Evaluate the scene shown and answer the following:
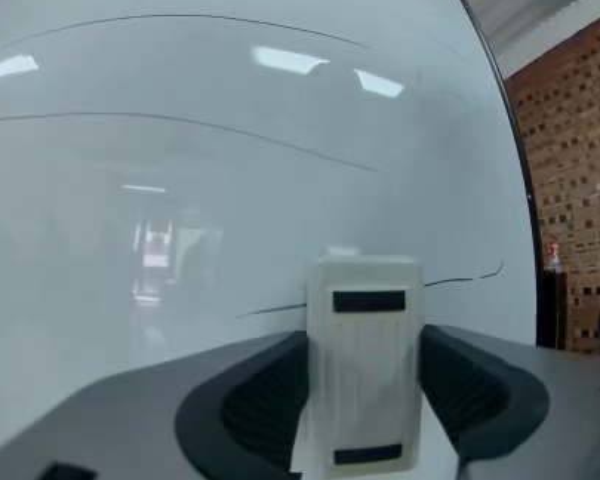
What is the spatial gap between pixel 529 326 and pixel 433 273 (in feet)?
0.56

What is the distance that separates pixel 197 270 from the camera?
125mm

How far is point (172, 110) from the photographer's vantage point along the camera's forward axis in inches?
5.10

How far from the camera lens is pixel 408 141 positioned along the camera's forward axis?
15.4 centimetres

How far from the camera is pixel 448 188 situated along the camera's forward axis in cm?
15.7

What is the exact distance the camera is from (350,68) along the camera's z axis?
15.2 cm

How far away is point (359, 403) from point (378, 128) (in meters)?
0.17

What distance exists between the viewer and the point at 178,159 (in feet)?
0.42

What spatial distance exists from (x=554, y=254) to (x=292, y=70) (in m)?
1.57

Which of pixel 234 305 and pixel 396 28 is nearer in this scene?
pixel 234 305

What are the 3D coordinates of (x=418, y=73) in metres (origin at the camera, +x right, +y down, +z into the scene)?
(0.110, -0.169, 0.166)

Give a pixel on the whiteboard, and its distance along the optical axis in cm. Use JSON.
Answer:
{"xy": [187, 122], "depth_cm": 13.1}

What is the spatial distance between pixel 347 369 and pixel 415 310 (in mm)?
39

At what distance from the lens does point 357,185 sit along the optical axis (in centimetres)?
14.4

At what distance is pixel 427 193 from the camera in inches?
5.99

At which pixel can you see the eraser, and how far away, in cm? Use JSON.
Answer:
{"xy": [363, 381], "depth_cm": 8.7}

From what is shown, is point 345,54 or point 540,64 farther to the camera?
point 540,64

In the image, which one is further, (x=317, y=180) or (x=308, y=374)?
(x=317, y=180)

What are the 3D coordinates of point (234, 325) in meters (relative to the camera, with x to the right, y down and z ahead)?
(-0.037, 0.047, 0.126)
